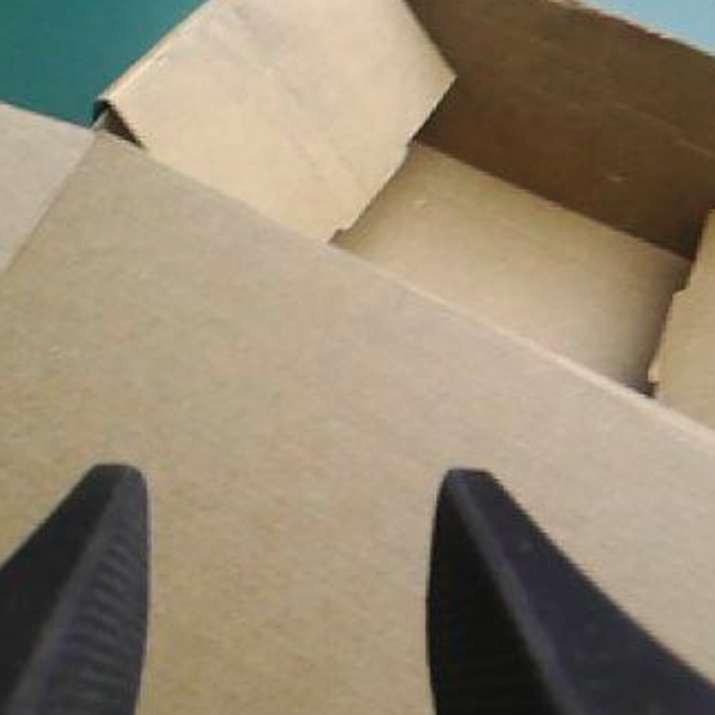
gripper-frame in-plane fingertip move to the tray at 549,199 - right 126mm / down 87mm
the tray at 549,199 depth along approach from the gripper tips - 397mm
